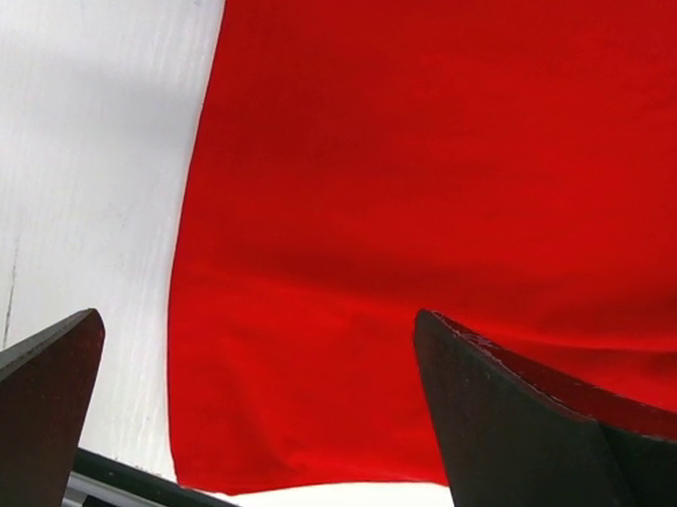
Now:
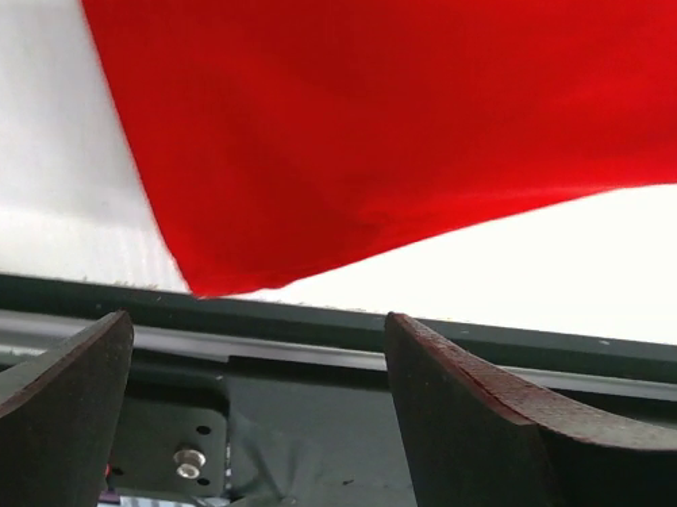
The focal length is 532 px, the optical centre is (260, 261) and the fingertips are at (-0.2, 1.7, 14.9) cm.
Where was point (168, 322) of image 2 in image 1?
[156, 497]
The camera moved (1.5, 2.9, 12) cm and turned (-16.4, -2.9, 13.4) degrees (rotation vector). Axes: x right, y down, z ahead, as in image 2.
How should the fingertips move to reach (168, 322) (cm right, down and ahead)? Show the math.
Match in image 1: (156, 497)
Lens distortion: small
With the camera's turn undone = (156, 497) rotated by (16.4, 2.9, -13.4) degrees = (226, 344)
Parallax in x = 226 - 168 = 58 px
Pixels from centre = 226 - 260 = -34 px
Depth = (focal length × move right - pixels from centre × move ahead) / parallax = (532 × 1.5 - (-34) × 12) / 58 = (798 - (-408)) / 58 = 1206 / 58 = 20.8 cm
Right of the camera = (x - centre x) × depth / focal length = (168 - 260) × 20.8 / 532 = -3.6 cm
Down from the camera = (y - centre y) × depth / focal length = (322 - 261) × 20.8 / 532 = 2.4 cm
Offset = (right, down, depth) - fingertips = (-3.6, 2.4, 20.8) - (-0.2, 1.7, 14.9) = (-3.4, 0.7, 5.9) cm
Between the fingers? no
